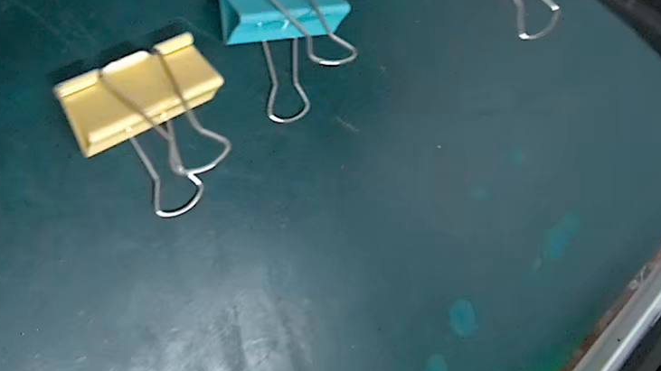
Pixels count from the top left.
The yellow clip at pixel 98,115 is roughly 2.5 centimeters across.
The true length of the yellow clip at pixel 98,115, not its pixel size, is 5.1 centimeters.
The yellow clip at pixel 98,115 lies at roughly 20.8 centimeters from the camera.
